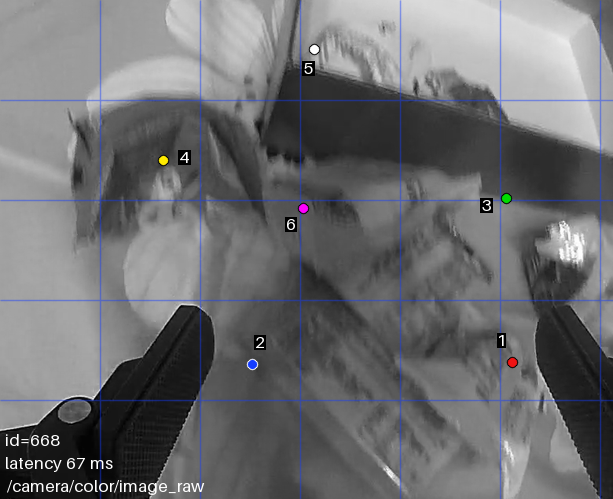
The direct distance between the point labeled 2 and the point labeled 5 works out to 6.4 in.
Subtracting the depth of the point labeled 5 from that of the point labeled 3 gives 1.6 in.
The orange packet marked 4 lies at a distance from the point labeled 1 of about 7.3 in.
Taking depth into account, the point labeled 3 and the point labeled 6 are 6.1 in apart.
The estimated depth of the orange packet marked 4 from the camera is 8.0 in.
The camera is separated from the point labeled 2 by 8.3 in.
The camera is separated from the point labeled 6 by 7.6 in.
